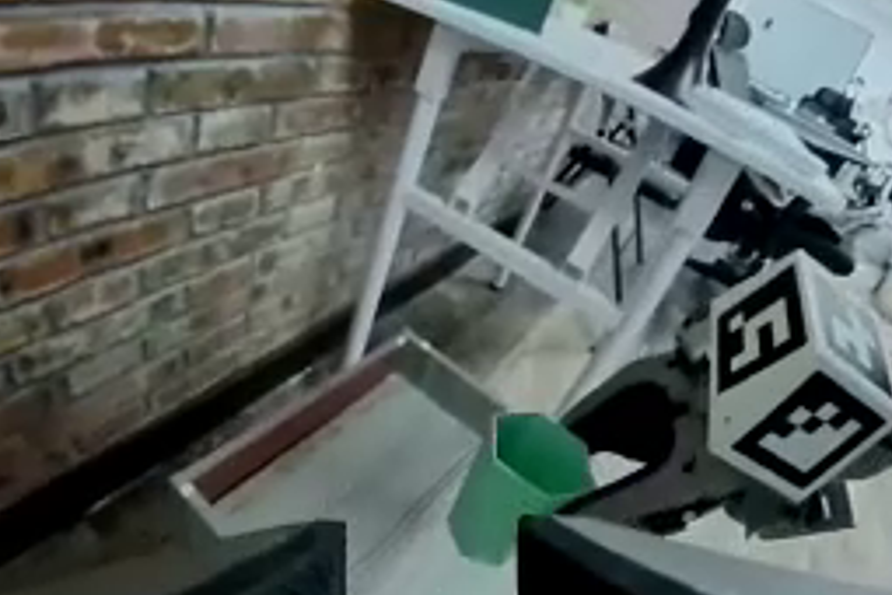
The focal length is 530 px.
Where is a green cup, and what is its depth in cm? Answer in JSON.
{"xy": [515, 488], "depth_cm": 28.1}
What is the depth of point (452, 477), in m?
0.56
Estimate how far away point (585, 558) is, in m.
0.09
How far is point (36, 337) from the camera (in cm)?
49.3
